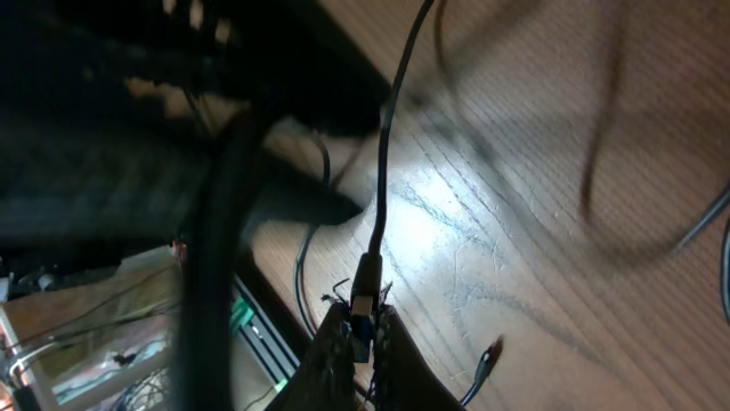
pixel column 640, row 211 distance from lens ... 7 in
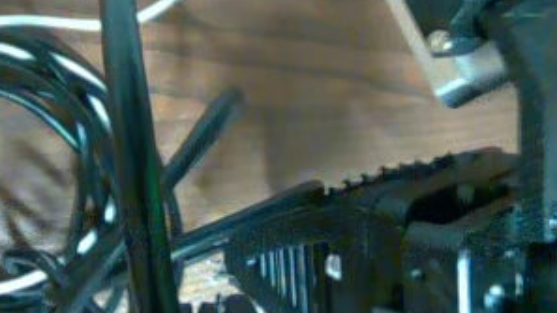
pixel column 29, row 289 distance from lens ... 8 in
